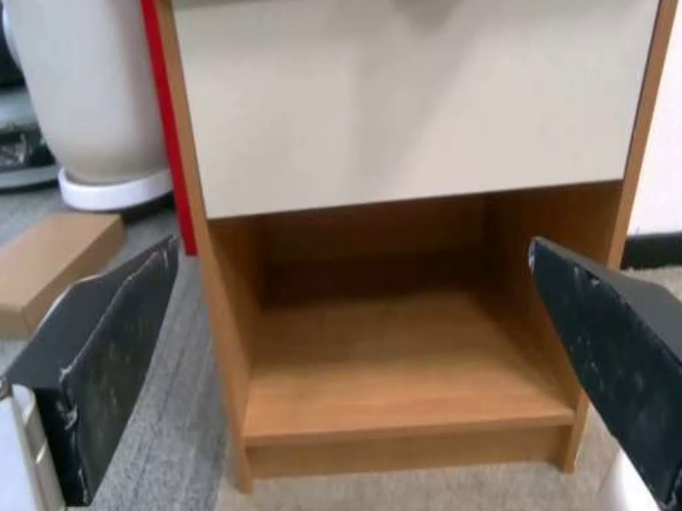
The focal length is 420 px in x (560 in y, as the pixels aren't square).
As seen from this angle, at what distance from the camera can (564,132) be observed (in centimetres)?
36.2

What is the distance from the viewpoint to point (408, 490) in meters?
0.501

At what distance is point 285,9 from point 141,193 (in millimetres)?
788

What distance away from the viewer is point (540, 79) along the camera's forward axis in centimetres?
34.2

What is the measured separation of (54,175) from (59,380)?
4.536 feet

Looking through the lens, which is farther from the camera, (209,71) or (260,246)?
(260,246)

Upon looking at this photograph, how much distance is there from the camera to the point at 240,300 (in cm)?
50.3

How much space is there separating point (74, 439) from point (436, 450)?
48.3 cm

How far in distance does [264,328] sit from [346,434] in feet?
0.614

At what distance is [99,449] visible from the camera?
0.272ft

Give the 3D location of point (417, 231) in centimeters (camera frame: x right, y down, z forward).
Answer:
(12.8, -3.1, 72.2)

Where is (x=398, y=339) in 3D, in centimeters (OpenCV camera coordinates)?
(7.7, 8.5, 58.0)

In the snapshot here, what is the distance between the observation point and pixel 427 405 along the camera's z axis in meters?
0.500

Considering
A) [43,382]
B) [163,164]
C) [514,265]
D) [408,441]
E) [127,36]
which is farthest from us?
[163,164]

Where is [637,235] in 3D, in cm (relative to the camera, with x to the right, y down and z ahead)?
(53.2, -2.7, 79.0)

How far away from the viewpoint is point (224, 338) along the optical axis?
0.429 meters

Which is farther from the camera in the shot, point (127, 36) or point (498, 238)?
point (127, 36)

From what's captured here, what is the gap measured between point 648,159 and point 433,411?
21.24 inches

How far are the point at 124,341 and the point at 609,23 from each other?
375 mm

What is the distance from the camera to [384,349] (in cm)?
56.7

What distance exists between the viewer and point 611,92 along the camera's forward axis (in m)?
0.350

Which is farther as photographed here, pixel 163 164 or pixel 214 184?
pixel 163 164

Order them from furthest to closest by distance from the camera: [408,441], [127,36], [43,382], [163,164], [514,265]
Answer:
[163,164]
[127,36]
[514,265]
[408,441]
[43,382]
